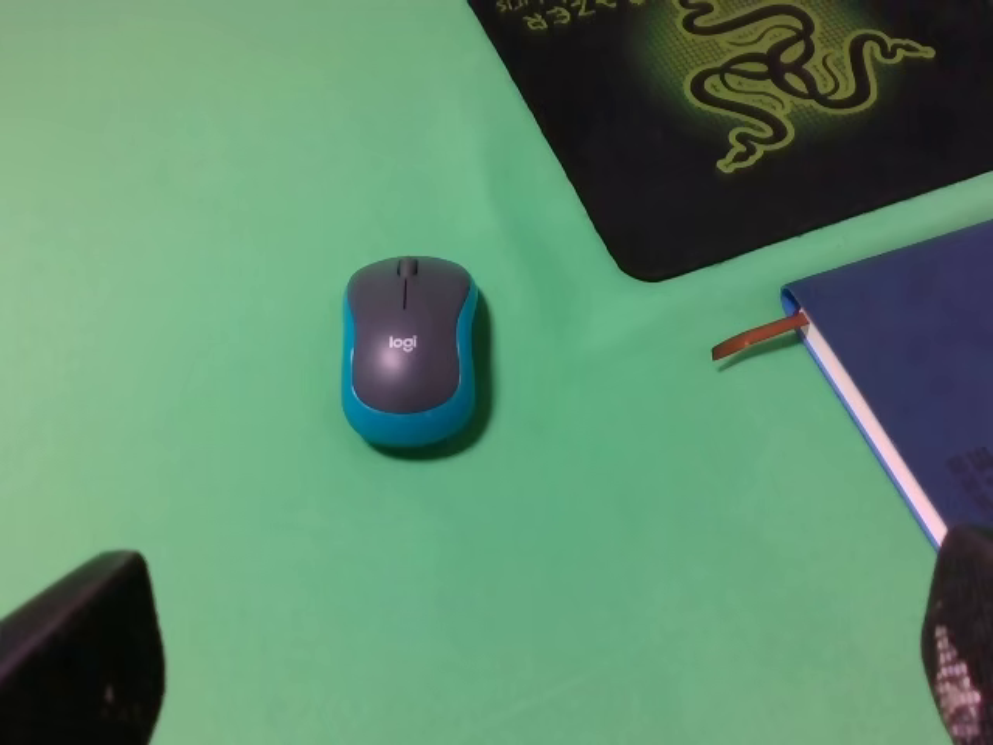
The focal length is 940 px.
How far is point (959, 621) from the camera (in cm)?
10.7
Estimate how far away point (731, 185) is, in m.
0.471
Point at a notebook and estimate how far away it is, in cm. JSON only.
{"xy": [894, 325], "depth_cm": 41.1}
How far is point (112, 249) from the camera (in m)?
0.454
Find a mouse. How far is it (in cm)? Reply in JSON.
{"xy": [408, 368], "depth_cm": 37.4}
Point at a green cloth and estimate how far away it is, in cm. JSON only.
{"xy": [671, 551], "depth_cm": 37.0}
